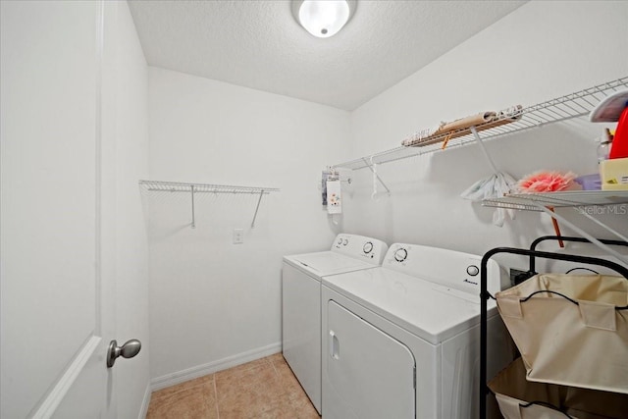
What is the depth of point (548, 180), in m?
0.987
